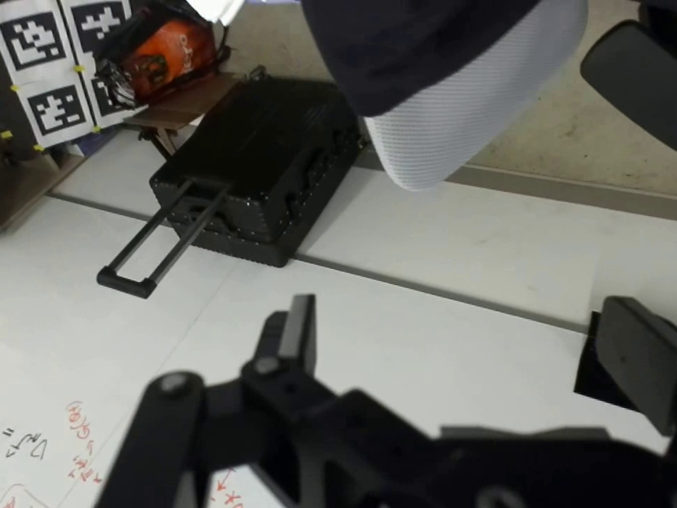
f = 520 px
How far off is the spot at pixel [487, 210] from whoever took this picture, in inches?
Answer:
64.0 in
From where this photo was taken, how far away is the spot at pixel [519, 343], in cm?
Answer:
134.7 cm
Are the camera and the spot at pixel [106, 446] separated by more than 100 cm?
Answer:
yes
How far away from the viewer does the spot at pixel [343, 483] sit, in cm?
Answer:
10.0 cm
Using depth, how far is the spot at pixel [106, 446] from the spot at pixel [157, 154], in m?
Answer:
1.178 m
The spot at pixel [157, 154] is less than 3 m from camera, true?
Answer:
yes
